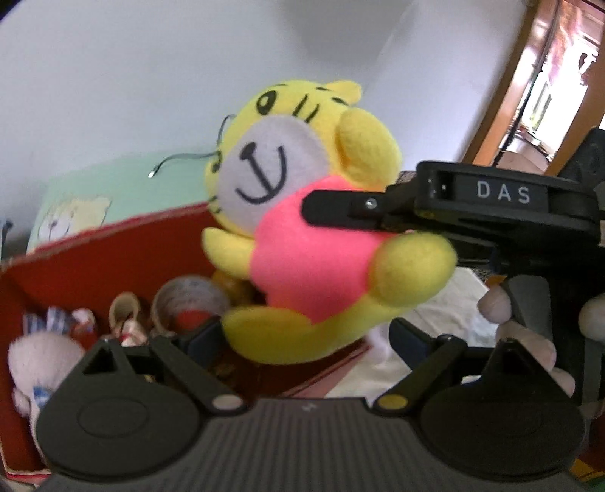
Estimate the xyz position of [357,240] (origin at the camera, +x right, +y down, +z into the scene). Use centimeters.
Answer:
(2.1, -0.5, 12.6)

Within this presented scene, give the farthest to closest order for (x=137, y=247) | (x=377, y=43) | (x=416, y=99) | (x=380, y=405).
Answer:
(x=416, y=99) → (x=377, y=43) → (x=137, y=247) → (x=380, y=405)

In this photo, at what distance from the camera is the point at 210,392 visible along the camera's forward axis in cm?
6.3

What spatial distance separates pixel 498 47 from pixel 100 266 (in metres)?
1.492

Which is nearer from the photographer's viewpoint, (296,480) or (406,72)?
(296,480)

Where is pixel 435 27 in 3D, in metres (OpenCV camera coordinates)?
(0.392, -0.708, 0.608)

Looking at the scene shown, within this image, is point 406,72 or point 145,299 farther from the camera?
point 406,72

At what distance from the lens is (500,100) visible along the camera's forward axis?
99.2cm

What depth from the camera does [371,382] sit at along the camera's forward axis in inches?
11.76

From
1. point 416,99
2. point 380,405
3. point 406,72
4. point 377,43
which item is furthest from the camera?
point 416,99

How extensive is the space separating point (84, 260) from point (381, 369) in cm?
34.7

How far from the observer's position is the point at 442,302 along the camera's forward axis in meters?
0.424

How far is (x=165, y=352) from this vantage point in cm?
8.0

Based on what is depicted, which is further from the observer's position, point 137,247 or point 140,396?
point 137,247

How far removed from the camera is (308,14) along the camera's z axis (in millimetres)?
457

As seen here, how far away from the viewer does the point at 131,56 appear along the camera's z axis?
348mm

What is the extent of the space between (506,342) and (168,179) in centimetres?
56.8

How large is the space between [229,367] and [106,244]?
0.165 metres

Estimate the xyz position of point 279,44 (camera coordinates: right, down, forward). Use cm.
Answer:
(-6.9, -45.3, 49.1)

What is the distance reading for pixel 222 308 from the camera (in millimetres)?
284

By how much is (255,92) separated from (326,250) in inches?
22.61

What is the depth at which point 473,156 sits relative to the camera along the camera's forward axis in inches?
48.30

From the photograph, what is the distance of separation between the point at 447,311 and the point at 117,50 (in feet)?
2.449
